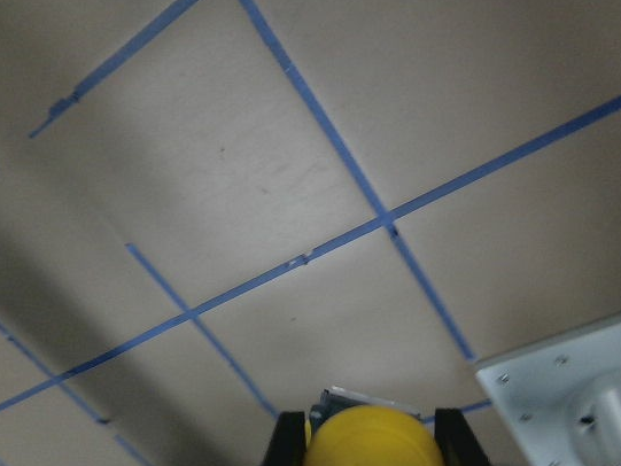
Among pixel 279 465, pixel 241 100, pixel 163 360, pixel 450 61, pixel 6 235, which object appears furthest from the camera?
pixel 163 360

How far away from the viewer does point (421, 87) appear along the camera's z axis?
0.419 m

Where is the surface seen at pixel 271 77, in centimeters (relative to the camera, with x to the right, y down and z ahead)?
(-3.1, -12.6, 43.8)

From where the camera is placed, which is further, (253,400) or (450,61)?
(253,400)

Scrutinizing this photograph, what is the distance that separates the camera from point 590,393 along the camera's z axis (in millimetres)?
516

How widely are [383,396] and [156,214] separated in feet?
1.045

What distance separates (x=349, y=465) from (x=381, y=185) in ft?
1.144

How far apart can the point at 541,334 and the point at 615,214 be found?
5.57 inches

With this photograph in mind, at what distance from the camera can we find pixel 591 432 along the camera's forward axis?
0.515 meters

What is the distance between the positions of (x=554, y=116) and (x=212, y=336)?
1.347 feet

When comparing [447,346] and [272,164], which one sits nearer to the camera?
[272,164]

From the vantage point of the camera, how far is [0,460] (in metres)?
0.818

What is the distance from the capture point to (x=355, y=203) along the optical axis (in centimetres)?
48.1

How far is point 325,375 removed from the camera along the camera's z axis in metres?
0.599

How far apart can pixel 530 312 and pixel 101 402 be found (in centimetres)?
54.0

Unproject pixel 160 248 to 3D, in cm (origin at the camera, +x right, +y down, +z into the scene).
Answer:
(-15.3, 1.6, 55.0)

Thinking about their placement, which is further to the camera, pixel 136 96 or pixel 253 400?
pixel 253 400

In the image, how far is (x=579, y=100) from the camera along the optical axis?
0.401 m

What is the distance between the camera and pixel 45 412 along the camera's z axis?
732 mm

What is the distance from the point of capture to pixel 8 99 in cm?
49.5

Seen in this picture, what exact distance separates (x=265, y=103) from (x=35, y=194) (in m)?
0.265

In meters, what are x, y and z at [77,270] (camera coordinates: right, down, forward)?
(-0.253, 0.041, 0.587)

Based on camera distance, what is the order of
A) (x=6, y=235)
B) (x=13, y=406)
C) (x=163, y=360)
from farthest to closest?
(x=13, y=406) > (x=163, y=360) > (x=6, y=235)
